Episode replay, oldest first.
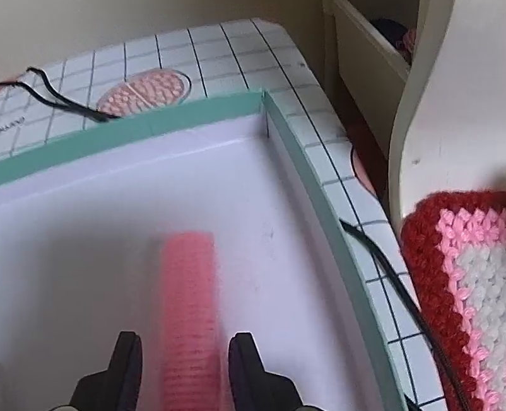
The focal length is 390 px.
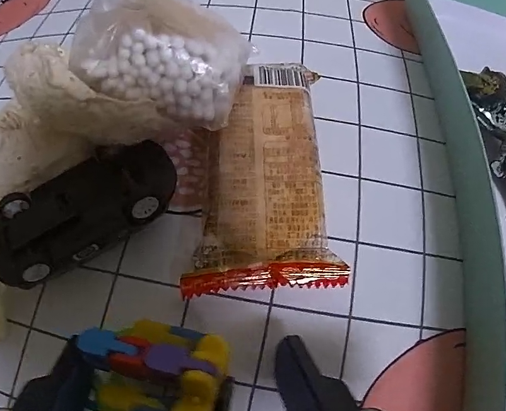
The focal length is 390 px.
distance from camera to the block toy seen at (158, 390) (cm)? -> 9.0 cm
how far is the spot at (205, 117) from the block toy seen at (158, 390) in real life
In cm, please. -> 9.0 cm
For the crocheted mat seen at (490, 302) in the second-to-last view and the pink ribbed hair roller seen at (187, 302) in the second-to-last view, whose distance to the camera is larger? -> The crocheted mat
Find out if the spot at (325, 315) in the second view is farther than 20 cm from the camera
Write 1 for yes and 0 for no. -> 0
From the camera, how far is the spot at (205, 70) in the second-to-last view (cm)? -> 27.6 cm
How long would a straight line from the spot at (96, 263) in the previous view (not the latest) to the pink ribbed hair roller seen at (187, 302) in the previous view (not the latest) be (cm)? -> 6.4 cm
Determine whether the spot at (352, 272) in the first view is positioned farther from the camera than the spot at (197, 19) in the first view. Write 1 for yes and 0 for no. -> 0
